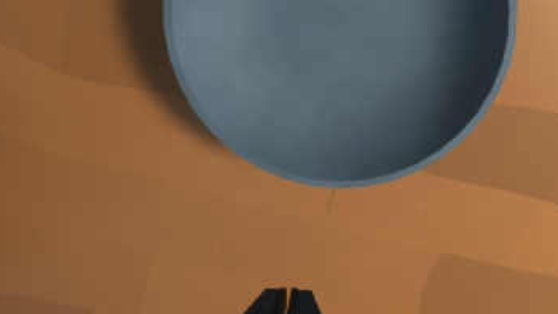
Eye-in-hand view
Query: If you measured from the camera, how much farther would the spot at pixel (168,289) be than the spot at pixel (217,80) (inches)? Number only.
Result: 2.5
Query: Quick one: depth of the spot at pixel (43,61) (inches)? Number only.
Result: 9.9
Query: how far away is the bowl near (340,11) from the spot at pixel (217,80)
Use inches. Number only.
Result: 2.1
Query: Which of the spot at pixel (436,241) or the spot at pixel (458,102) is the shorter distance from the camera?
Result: spot at pixel (458,102)
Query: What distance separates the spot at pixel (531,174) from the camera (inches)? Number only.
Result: 9.8
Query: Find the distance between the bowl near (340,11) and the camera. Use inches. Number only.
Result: 8.9
